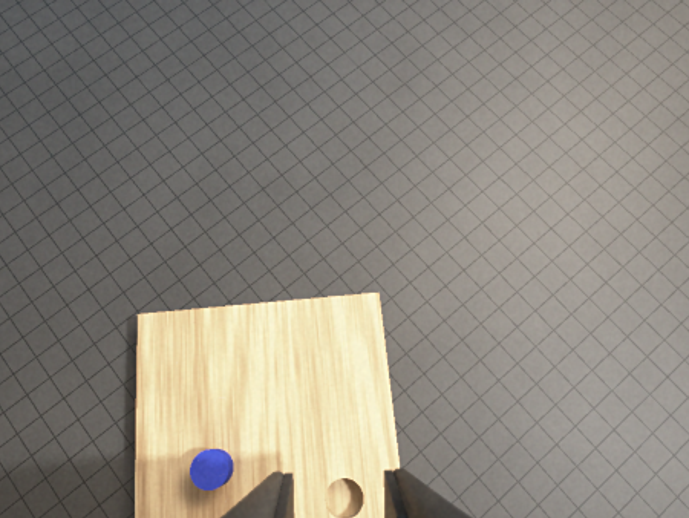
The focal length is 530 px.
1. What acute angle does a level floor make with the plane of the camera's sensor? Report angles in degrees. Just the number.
18
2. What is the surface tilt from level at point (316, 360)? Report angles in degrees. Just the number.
0
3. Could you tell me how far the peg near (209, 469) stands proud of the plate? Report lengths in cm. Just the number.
1
